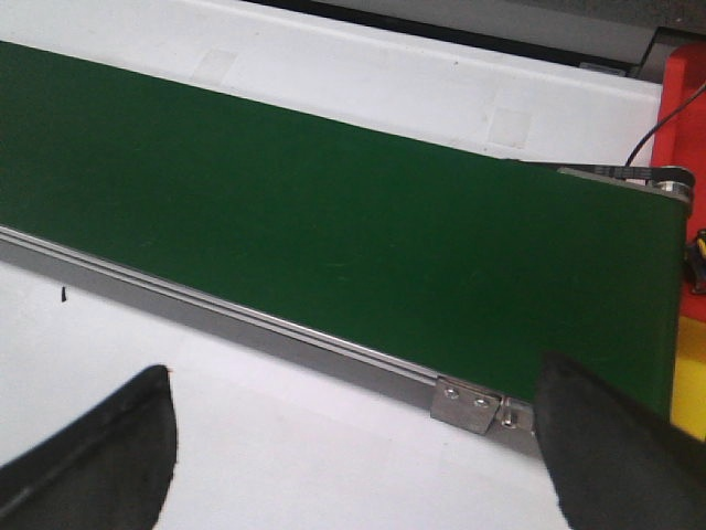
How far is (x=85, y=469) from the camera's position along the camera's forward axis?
80 millimetres

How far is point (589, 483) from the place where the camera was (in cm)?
9.4

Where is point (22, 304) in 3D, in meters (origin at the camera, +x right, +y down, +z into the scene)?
(-0.236, 0.037, 0.396)

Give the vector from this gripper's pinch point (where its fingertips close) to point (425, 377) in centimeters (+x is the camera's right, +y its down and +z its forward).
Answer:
(3.7, 3.3, 16.9)

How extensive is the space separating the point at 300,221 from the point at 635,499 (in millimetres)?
268

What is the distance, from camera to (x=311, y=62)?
0.51 metres

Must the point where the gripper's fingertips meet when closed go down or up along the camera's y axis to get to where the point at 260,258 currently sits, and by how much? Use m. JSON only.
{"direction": "up", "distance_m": 0.028}

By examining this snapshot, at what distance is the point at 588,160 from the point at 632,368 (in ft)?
0.68

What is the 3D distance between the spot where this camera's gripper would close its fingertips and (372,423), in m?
0.23

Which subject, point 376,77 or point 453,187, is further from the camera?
point 376,77

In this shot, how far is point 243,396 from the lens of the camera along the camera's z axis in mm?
350

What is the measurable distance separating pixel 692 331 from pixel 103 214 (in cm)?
36.9

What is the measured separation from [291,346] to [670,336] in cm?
21.5

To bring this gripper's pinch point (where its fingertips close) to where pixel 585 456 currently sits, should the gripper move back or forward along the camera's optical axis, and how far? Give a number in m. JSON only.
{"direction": "back", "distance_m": 0.022}

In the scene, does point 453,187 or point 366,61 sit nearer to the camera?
point 453,187

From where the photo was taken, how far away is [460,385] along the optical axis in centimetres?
27.9

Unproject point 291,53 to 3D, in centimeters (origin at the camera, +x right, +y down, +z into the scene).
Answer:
(-5.5, -18.8, 51.8)

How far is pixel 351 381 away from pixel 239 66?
323 millimetres

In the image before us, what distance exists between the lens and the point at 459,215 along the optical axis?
0.33 m

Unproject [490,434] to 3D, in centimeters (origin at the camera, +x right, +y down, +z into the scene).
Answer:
(8.5, 10.9, 32.8)

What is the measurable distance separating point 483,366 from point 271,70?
13.85 inches

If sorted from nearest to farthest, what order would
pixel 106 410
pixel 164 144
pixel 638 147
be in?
pixel 106 410
pixel 164 144
pixel 638 147

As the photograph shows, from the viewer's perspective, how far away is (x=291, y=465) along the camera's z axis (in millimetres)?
327

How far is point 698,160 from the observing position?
1.385ft

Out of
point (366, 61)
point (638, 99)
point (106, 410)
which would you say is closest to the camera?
point (106, 410)

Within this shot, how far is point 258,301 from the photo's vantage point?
0.31m

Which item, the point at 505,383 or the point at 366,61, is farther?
the point at 366,61
